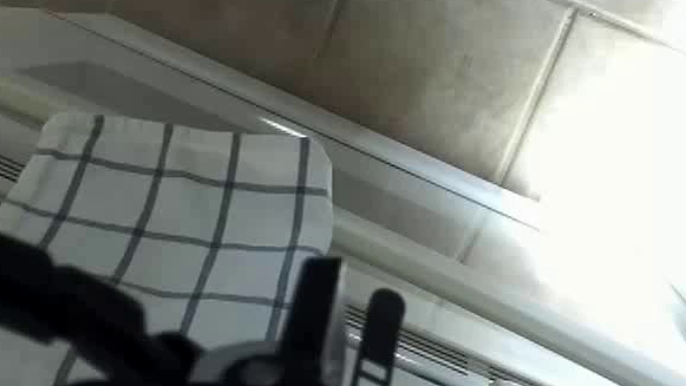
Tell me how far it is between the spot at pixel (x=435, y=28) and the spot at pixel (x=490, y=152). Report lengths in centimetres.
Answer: Straight line: 18.4 cm.
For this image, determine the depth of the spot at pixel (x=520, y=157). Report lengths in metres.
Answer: That's 1.174 m.
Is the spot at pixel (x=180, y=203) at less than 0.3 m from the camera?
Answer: No
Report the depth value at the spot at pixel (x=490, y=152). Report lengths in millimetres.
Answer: Roughly 1177 mm from the viewpoint.
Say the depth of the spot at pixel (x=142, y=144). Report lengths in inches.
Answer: Maybe 18.7 in.
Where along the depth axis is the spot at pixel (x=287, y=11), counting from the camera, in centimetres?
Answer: I'd say 116.6 cm.
